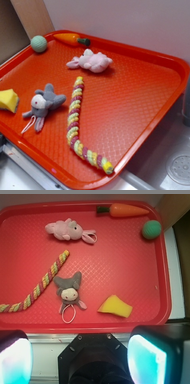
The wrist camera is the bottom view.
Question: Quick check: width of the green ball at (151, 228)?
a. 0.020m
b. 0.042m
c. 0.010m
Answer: b. 0.042m

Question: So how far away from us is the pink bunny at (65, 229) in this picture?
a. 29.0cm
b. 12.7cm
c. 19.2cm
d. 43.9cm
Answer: a. 29.0cm

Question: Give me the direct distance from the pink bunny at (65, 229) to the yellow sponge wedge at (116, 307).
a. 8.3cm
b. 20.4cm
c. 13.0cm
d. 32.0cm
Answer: b. 20.4cm

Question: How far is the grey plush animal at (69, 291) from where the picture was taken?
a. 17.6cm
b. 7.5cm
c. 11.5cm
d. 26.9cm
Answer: d. 26.9cm

